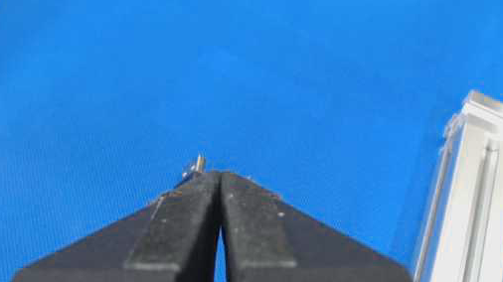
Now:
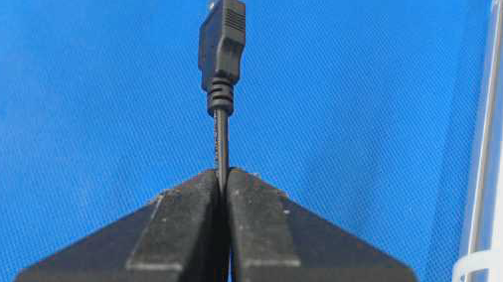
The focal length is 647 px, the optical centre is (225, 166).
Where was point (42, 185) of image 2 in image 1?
[40, 214]
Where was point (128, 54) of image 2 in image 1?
[135, 125]
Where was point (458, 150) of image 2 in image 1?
[400, 257]
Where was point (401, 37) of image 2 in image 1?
[363, 160]
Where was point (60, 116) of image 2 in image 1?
[66, 162]
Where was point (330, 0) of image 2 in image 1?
[309, 120]
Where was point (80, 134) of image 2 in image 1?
[81, 180]
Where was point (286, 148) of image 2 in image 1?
hidden
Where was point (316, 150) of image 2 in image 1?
hidden
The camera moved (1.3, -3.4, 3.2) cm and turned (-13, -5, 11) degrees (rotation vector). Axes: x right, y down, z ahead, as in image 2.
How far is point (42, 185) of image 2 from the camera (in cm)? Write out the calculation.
In image 1: (40, 214)
Lens distortion: small
With the camera's turn undone = (40, 214) rotated by (13, 5, -11) degrees = (97, 96)
Shift in y = 96 - 185 = -89 px
Pixels from centre = 96 - 166 = -70 px
Depth = (focal length · move down - pixels from centre · move ahead) / shift = (647 · (-3.4) - (-70) · 3.2) / (-89) = (-2199.8 - (-224)) / (-89) = -1975.8 / (-89) = 22.2 cm
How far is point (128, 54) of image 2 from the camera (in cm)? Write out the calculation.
In image 1: (135, 125)
Lens distortion: small
With the camera's turn undone = (135, 125) rotated by (13, 5, -11) degrees = (169, -12)
Shift in y = -12 - 54 = -66 px
Pixels from centre = -12 - 166 = -178 px
Depth = (focal length · move down - pixels from centre · move ahead) / shift = (647 · (-3.4) - (-178) · 3.2) / (-66) = (-2199.8 - (-569.6)) / (-66) = -1630.2 / (-66) = 24.7 cm
